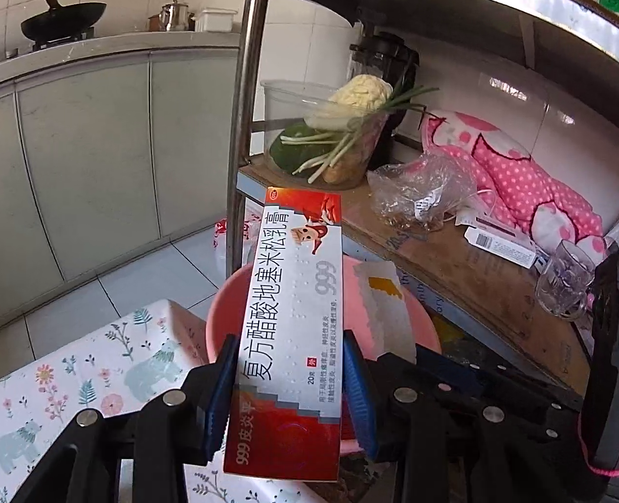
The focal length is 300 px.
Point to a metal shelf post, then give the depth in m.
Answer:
[244, 104], 0.464 m

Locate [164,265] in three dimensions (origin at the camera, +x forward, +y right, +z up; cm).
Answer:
(99.3, -52.1, -4.7)

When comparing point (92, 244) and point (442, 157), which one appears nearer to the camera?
point (442, 157)

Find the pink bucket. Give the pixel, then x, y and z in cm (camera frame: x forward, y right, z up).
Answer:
(220, 315), at (25.7, -7.9, -5.6)

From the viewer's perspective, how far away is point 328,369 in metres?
0.10

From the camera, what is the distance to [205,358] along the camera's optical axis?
0.26 m

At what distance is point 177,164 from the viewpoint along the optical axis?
35.77 inches

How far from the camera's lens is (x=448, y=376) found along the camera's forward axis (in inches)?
6.17

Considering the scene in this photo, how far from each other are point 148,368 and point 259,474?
0.648 ft

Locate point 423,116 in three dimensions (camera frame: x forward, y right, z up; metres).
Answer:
(0.575, 0.250, 0.293)

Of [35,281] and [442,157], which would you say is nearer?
[442,157]

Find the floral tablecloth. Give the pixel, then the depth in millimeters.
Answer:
(49, 398), 167 millimeters

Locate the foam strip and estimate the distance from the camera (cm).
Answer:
[384,305], 19.4 cm

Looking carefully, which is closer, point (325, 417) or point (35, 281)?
point (325, 417)

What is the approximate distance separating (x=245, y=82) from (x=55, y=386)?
0.50m

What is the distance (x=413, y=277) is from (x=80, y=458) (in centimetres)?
38.4

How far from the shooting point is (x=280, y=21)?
2.509 ft

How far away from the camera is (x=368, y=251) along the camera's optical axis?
40.1cm

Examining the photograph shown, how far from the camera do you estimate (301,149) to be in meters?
0.45

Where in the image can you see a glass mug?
[562, 285]

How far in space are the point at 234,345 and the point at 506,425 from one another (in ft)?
0.32

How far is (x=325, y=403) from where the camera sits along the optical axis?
0.318ft
